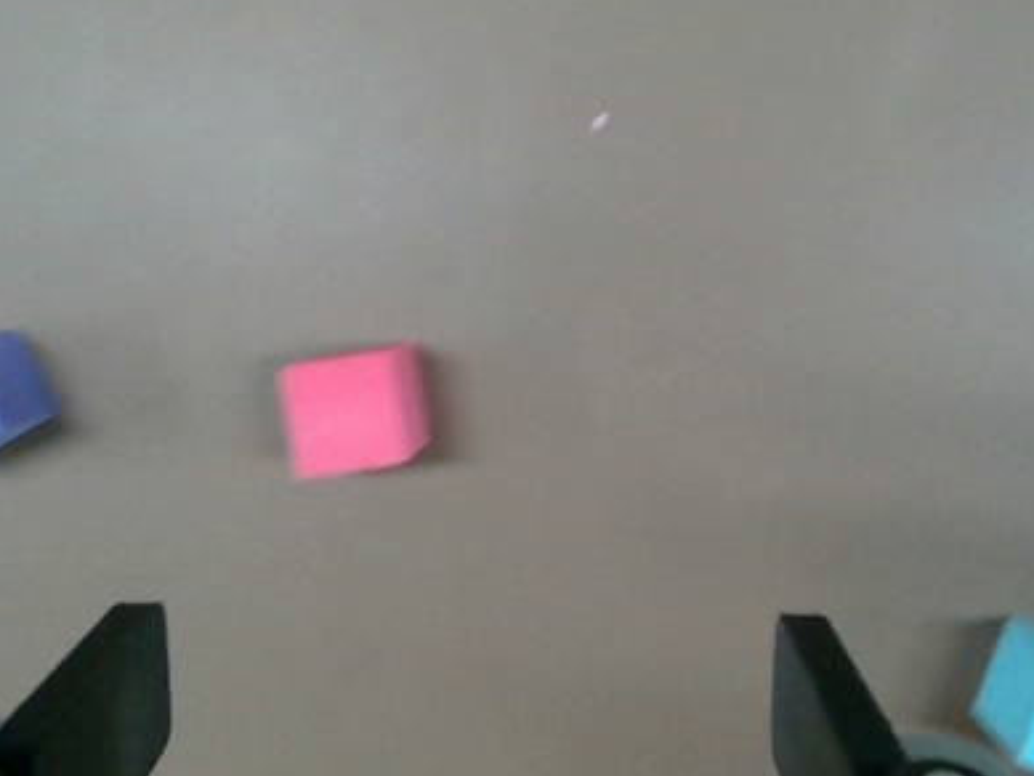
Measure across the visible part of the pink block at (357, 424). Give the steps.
Real size ≈ 6.0 cm
Edge pixels: (345, 357), (365, 469)
Size in the image = sqrt((365 - 345)^2 + (469 - 357)^2) = 114 px
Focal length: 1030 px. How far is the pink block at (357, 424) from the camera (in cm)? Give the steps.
Distance from the camera = focal length * real size / size in the image = 1030 * 6.0 / 114 = 54.2 cm
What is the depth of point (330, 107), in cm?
59.6
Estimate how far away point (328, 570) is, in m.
0.602
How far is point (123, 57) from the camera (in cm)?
60.4
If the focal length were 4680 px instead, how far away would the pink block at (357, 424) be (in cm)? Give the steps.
Distance from the camera = focal length * real size / size in the image = 4680 * 6.0 / 114 = 246.3 cm
